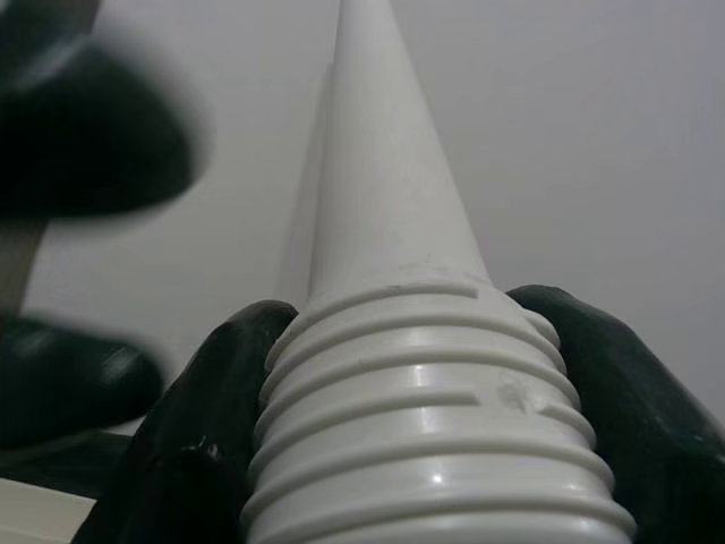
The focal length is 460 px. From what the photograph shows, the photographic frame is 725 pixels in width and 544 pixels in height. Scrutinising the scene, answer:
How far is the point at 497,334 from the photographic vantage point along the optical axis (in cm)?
6.2

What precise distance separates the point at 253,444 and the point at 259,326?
2.0 centimetres

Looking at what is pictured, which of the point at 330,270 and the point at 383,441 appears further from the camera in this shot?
the point at 330,270

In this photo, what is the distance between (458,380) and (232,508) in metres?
0.03

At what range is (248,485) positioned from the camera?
6.1 centimetres

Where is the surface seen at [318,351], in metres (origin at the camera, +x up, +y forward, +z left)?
(-0.012, 0.063, 0.006)

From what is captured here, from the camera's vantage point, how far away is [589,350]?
0.07m

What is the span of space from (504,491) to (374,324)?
26 millimetres

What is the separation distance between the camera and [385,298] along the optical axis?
6.3 centimetres

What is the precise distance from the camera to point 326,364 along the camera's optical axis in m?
0.06

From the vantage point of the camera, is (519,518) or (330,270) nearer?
(519,518)

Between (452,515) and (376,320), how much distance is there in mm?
25

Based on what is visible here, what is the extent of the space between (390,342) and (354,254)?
0.02 m

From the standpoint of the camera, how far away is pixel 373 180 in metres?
0.09

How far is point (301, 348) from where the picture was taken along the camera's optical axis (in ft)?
0.21

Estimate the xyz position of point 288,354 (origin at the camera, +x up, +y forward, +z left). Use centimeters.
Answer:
(-1.3, 6.6, 1.1)

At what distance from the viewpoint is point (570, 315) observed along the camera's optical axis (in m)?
0.07

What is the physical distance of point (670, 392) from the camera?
61 millimetres

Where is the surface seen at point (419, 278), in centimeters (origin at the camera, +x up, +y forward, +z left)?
(-0.2, 6.4, -0.8)

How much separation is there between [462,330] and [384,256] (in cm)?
1.8
